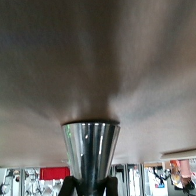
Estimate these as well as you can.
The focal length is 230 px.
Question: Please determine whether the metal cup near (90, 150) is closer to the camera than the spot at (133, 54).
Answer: no

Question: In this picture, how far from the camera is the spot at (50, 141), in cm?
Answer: 22.8 centimetres

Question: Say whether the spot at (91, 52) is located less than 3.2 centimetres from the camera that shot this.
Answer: no

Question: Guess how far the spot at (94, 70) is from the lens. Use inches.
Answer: 2.9 inches

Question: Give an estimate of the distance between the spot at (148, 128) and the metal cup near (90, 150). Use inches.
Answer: 2.3 inches

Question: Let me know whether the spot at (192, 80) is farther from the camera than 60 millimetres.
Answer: yes

